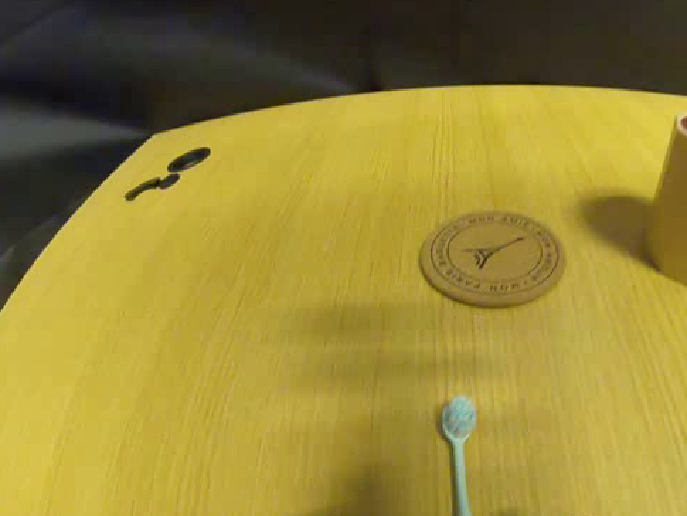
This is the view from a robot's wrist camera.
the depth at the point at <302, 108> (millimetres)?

562 millimeters

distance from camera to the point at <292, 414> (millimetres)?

221 millimeters

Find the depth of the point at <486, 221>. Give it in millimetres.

309 millimeters

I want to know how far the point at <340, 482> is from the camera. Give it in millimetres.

185 millimeters

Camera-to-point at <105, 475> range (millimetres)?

213 millimeters

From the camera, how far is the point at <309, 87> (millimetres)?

547 millimeters

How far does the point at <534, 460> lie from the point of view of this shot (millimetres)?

171 millimeters

